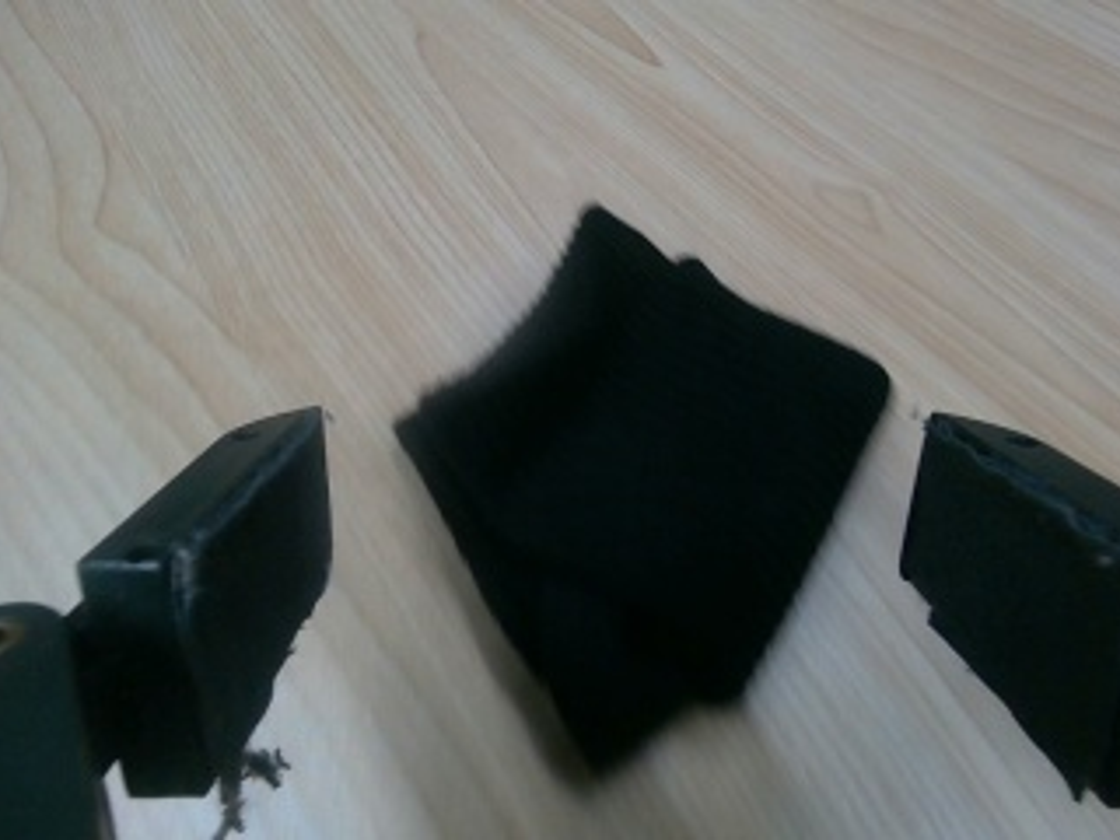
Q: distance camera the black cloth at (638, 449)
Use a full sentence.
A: From where the picture was taken, the black cloth at (638, 449) is about 158 millimetres away.
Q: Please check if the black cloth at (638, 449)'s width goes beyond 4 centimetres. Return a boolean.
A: True
